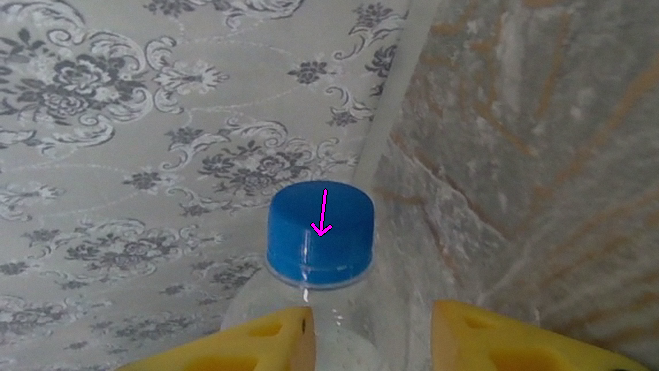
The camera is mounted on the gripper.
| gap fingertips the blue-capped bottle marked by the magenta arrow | 2 centimetres |
